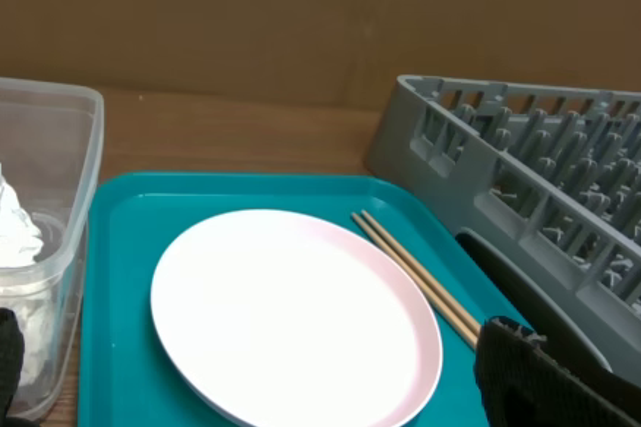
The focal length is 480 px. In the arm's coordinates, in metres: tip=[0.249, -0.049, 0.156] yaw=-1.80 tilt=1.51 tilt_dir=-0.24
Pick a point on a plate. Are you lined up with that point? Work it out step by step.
Plate: at (294, 319)
Going straight down, the gripper lands: below the picture
Offset right in the picture ≈ 0.061 m
Offset up in the picture ≈ 0.157 m
Picture right, in the arm's axes = (cos(yaw), sin(yaw)) = (cos(-1.80), sin(-1.80)) = (-0.227, -0.974)
Picture up, in the arm's axes = (-sin(yaw), cos(yaw)) = (0.974, -0.227)
Move = offset right * picture right + offset up * picture up = 0.061 * (-0.227, -0.974) + 0.157 * (0.974, -0.227) = (0.139, -0.095) m
Goal = tip + move = (0.249, -0.049) + (0.139, -0.095) = (0.388, -0.144) m
Length of the move = sqrt(0.139^2 + (-0.095)^2) = 0.168 m
Lined up (within 0.02 m)? 0.168 >= 0.02, so no
